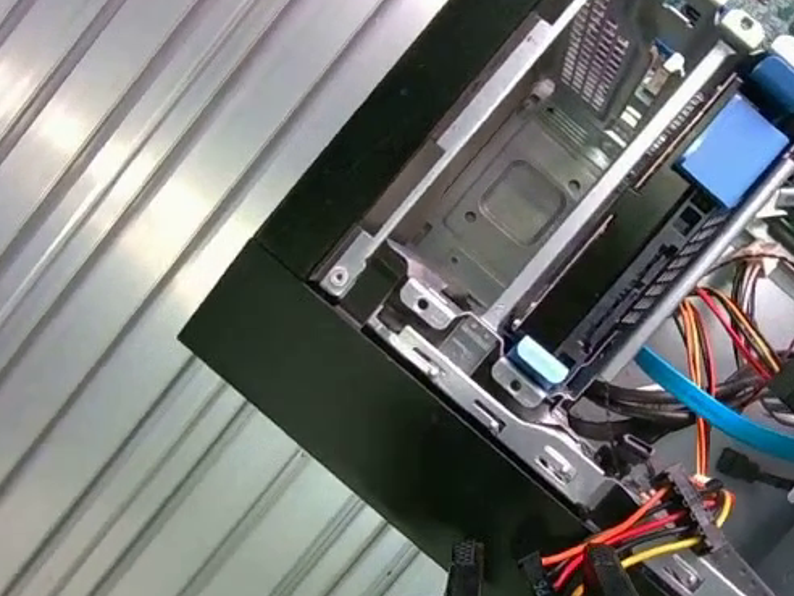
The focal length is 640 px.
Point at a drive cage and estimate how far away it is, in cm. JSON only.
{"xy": [523, 202], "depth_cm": 34.0}
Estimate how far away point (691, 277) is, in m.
0.19
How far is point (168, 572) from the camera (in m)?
0.36
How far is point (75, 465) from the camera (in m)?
0.36
